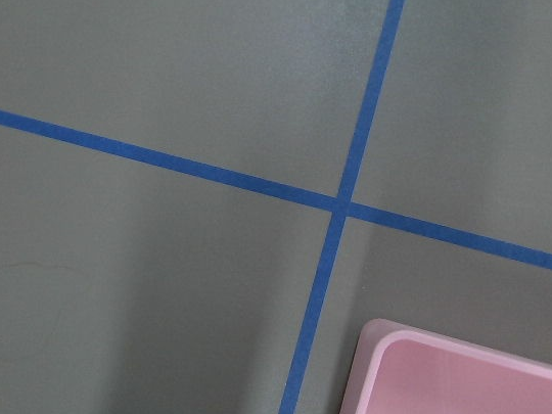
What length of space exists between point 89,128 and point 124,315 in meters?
0.13

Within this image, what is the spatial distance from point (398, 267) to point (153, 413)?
19.2 cm

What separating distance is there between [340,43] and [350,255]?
145 mm

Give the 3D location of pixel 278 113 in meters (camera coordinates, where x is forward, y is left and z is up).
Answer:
(0.327, -0.002, 0.064)

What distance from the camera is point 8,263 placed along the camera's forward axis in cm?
33.0

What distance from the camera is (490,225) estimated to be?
1.031 ft

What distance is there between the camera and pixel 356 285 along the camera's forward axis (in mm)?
316

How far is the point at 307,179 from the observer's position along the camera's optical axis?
1.059 feet

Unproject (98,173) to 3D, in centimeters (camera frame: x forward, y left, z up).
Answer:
(33.1, 12.4, 2.4)

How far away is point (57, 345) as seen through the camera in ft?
1.06

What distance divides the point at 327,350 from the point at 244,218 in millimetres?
105

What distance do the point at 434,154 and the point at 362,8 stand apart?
0.11 m

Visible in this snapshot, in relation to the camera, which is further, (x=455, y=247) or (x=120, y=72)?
(x=120, y=72)

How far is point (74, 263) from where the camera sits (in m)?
0.33

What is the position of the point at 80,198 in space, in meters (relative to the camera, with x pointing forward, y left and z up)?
(0.330, 0.137, 0.006)

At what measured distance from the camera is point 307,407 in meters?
0.31

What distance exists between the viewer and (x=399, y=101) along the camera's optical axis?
0.32m

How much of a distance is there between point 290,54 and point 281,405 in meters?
0.24

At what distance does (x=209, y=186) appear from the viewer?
1.070 ft
